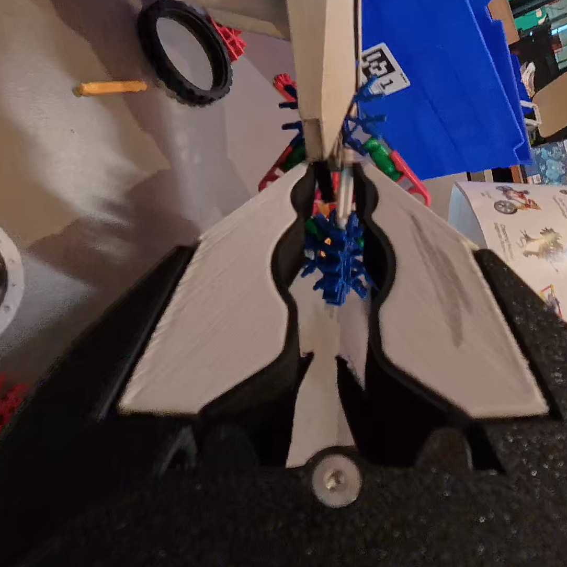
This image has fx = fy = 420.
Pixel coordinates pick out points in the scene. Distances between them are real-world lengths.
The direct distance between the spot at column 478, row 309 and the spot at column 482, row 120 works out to 26.7 centimeters.
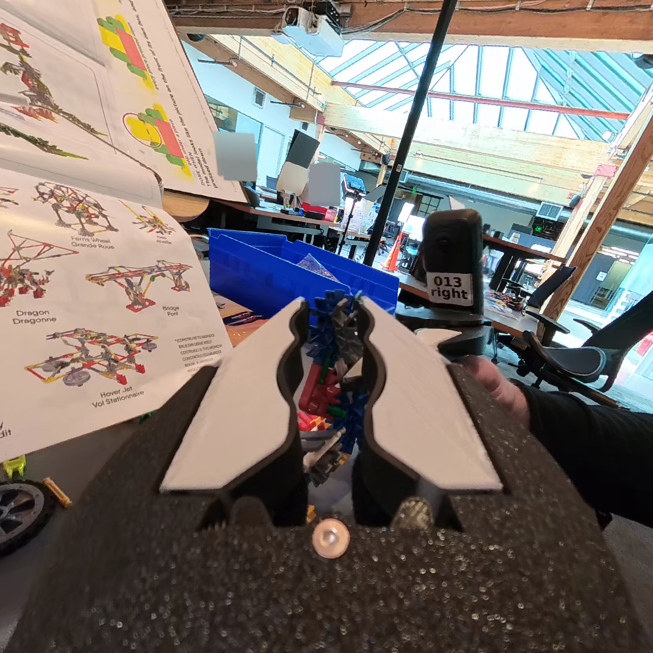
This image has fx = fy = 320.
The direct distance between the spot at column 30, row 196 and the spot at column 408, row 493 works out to 21.5 centimeters.
